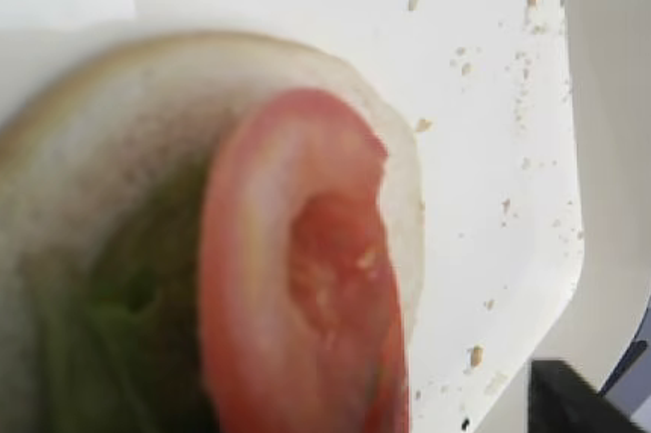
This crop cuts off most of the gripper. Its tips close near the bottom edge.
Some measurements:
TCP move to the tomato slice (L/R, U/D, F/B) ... Left 2cm, up 3cm and back 2cm
